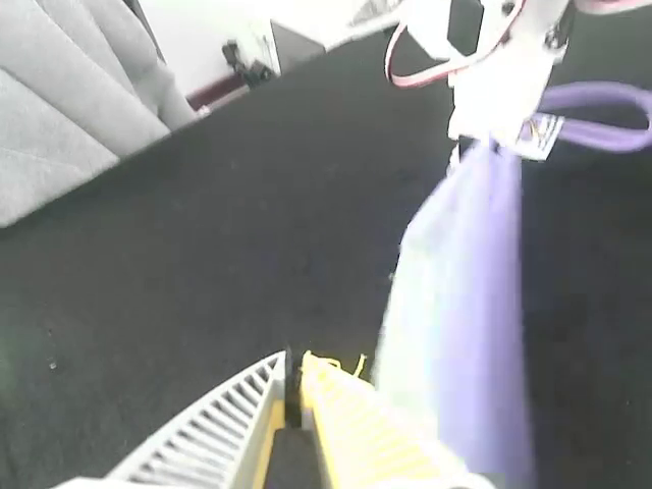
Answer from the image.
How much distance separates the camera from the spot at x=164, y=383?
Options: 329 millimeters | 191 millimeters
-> 329 millimeters
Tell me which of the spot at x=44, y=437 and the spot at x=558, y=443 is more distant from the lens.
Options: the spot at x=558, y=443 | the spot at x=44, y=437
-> the spot at x=44, y=437
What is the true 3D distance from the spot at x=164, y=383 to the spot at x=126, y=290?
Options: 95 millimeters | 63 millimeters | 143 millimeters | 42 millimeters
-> 95 millimeters
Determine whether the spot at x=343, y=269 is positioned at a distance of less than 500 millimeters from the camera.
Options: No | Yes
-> Yes
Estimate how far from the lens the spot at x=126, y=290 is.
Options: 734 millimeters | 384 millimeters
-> 384 millimeters
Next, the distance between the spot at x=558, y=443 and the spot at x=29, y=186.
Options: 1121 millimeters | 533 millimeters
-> 533 millimeters
